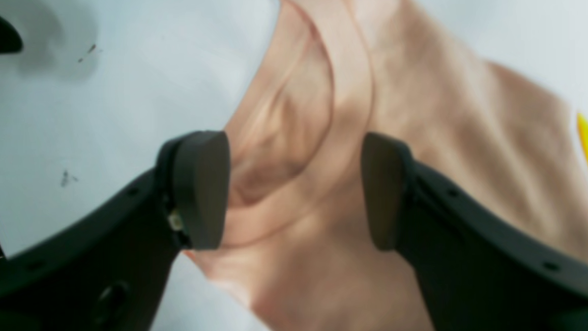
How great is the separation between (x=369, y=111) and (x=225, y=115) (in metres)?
0.111

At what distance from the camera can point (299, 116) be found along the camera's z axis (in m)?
0.197

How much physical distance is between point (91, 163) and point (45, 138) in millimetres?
60

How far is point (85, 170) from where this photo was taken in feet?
0.786

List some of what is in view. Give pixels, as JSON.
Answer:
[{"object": "ribbed collar band", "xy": [346, 99]}]

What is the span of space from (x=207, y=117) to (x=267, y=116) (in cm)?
5.7

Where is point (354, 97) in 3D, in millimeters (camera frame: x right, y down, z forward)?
(42, -47, 194)

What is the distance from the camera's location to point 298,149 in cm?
19.8

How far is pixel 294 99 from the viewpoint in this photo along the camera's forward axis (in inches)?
7.78

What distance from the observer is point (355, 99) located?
0.635 feet

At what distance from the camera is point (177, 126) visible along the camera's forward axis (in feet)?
0.750

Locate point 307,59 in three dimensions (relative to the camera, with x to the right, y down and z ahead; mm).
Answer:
(10, -77, 204)

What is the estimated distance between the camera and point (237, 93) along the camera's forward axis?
0.724 ft

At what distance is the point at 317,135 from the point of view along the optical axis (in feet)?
0.644
